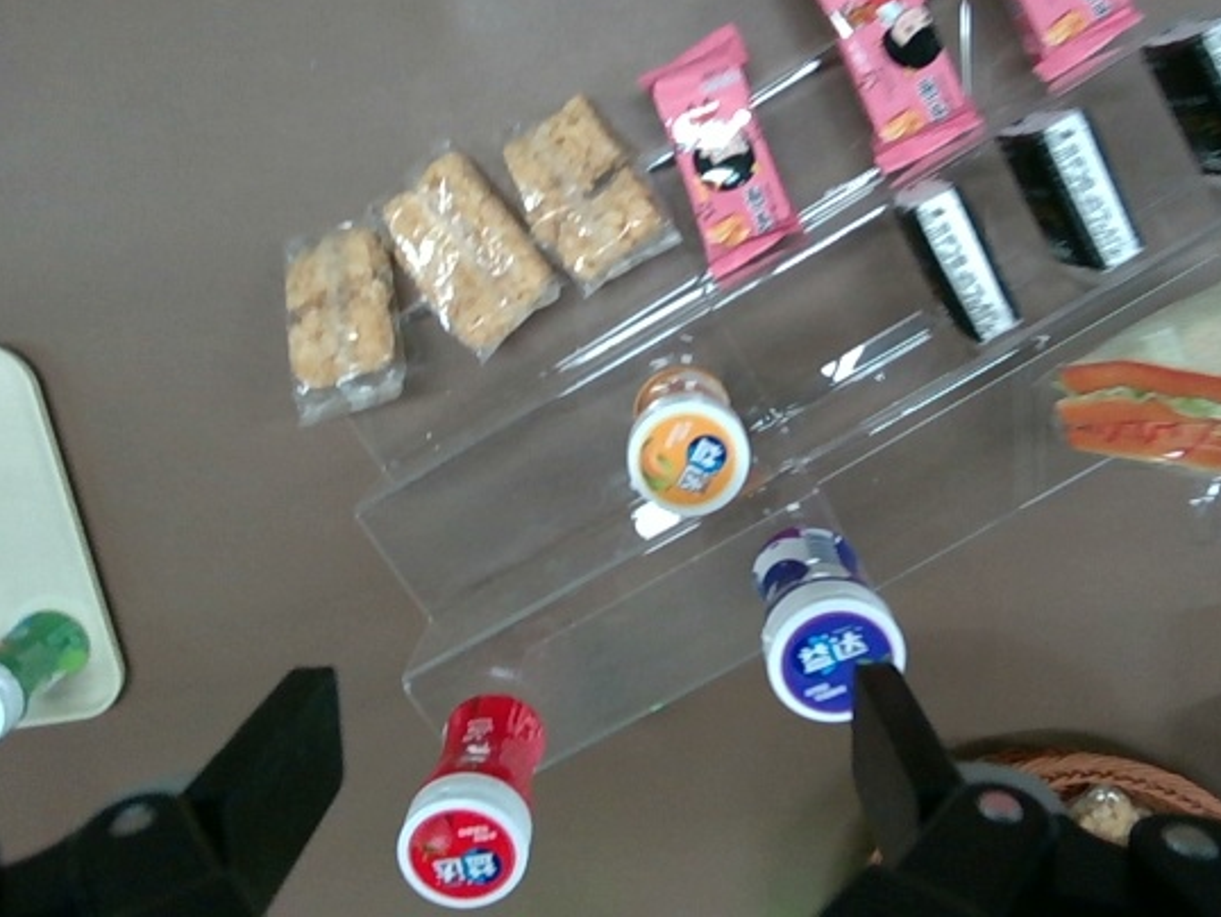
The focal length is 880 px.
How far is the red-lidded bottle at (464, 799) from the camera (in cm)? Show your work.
Real size ≈ 5.0 cm
Edges: (417, 793), (532, 809)
Size in pixels = √((532 − 417)² + (809 − 793)²) = 116 px
Distance from the camera = focal length × real size ÷ size in pixels = 880 × 5.0 ÷ 116 = 37.9 cm
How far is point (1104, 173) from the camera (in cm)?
39.2
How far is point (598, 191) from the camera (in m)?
0.496
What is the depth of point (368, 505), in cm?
57.9
